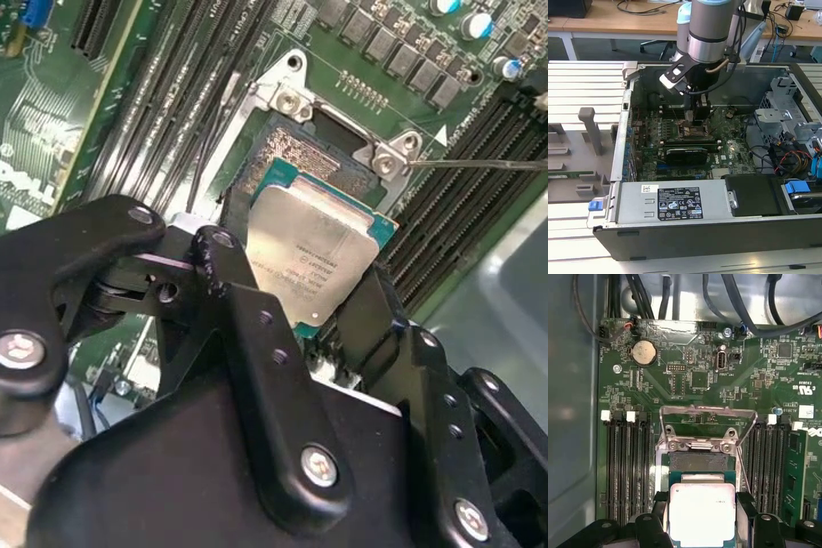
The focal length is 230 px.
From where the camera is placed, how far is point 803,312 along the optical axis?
8.33 inches

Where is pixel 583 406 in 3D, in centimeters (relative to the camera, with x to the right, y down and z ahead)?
(-8.1, -0.3, 18.3)

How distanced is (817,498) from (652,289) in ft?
0.821

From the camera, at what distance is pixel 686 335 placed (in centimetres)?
20.0

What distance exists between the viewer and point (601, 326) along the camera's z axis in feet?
0.627

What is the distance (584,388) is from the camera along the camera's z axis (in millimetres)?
184

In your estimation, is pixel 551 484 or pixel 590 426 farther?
pixel 590 426

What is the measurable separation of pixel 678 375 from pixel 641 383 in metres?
0.034

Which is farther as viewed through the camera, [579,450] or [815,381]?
[815,381]

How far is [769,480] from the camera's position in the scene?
20.1 centimetres

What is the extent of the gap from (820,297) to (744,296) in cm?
7.3

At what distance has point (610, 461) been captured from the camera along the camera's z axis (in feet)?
0.664

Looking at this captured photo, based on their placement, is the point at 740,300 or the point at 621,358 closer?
the point at 740,300

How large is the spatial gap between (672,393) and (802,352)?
0.123 meters

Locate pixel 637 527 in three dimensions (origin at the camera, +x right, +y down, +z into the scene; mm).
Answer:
(-21, 50, 97)

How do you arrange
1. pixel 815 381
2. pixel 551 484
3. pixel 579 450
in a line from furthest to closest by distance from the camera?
pixel 815 381 > pixel 579 450 > pixel 551 484

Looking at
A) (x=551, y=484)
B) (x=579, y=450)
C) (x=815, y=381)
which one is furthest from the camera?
(x=815, y=381)

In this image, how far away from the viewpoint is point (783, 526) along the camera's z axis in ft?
0.337

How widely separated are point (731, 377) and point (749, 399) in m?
0.026

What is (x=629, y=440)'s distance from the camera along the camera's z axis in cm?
20.1

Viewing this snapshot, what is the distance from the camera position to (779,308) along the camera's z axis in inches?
8.33

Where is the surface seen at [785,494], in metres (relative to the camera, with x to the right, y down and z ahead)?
(0.089, 0.073, 0.194)

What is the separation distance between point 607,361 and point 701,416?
0.097 metres
